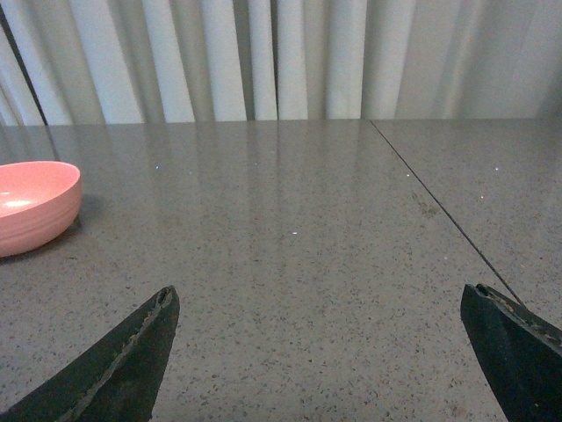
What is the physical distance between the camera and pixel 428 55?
684 millimetres

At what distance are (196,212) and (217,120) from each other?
0.378 metres

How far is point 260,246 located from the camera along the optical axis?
13.22 inches

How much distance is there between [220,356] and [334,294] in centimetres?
9.9

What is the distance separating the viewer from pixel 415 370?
218mm

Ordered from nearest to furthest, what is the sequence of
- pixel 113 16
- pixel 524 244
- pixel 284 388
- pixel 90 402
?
pixel 90 402, pixel 284 388, pixel 524 244, pixel 113 16

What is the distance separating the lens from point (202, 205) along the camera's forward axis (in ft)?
1.338

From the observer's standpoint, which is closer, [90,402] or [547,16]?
[90,402]

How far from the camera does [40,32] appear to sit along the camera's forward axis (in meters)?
0.631

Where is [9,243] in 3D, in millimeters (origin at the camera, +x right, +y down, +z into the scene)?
(-231, 24, 293)

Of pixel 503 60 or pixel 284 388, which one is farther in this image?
pixel 503 60

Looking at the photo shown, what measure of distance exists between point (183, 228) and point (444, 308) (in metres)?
0.255

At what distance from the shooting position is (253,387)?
0.689ft

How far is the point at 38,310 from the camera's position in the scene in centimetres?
26.5

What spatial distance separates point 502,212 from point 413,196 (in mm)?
97

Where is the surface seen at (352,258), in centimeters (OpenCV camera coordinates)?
(6.4, 4.0, 31.7)

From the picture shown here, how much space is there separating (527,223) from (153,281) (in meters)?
0.379

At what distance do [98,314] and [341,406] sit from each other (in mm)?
186

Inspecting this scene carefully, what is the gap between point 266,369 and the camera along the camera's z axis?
22.0cm

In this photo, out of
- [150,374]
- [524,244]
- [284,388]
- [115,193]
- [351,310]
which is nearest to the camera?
[150,374]

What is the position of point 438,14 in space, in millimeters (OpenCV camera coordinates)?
(293, -374, 646)

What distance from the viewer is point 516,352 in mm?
79
